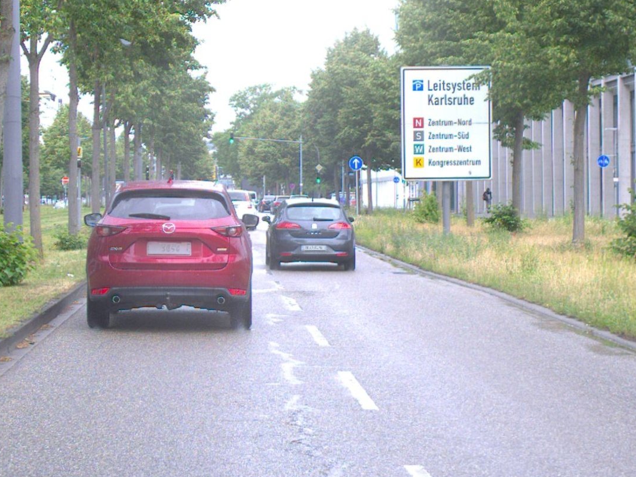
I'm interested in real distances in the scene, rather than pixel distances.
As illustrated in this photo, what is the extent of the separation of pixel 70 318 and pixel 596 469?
13.2 meters

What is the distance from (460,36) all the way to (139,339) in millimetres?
38960

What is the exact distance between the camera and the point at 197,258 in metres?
21.1

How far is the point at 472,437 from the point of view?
42.3 ft

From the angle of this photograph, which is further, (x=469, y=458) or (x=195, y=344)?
(x=195, y=344)

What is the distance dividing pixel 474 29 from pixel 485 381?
42254mm

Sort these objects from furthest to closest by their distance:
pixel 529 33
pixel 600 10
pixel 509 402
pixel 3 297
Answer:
pixel 529 33, pixel 600 10, pixel 3 297, pixel 509 402

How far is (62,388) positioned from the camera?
15.4 m

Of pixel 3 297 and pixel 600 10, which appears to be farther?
pixel 600 10

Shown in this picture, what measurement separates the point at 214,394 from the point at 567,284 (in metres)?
14.1

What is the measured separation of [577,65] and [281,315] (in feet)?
78.2

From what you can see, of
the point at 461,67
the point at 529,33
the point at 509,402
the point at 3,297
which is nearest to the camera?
the point at 509,402

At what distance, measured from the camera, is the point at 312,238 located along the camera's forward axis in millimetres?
40046

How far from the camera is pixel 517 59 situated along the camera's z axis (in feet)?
154

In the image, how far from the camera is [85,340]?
792 inches

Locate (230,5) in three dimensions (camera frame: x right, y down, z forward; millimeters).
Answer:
(-2503, -6652, 58117)

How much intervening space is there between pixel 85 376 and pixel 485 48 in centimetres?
4105

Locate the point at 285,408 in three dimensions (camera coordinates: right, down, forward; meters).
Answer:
(-0.23, 1.19, 14.29)

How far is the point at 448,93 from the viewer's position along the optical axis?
53.8 meters

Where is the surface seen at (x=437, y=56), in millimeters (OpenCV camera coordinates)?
(3937, -5973, 67070)

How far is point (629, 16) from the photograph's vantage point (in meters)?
38.2

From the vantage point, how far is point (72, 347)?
1928 centimetres

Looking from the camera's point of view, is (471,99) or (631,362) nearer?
(631,362)
